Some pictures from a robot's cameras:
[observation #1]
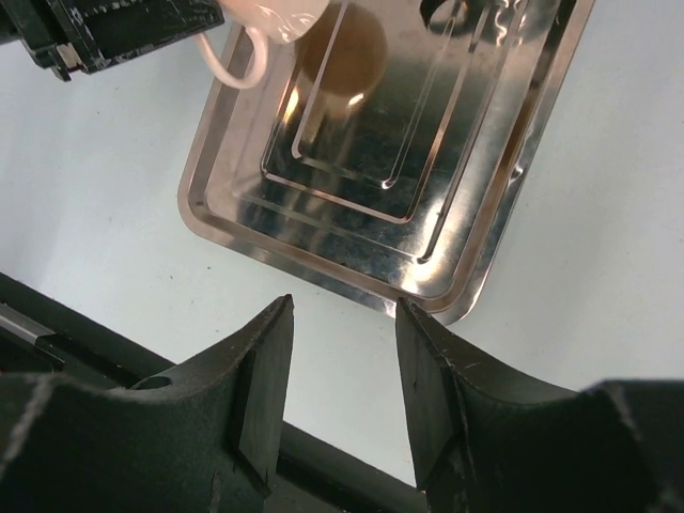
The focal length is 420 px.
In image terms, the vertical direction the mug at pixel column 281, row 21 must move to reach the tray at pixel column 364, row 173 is down.
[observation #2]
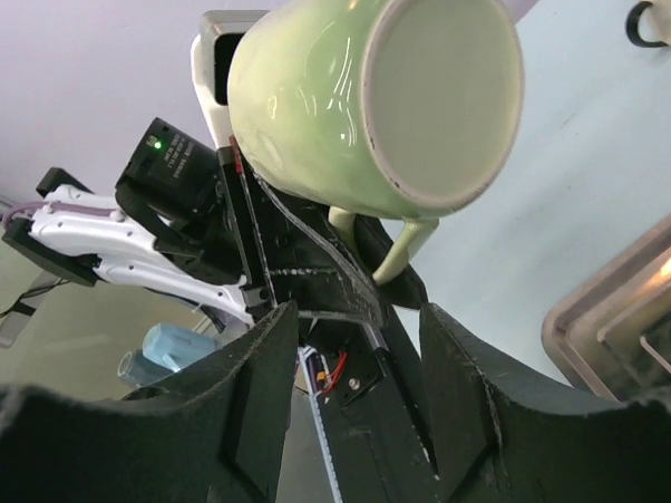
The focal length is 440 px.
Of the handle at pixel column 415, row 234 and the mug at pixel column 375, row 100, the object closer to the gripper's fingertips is the handle.
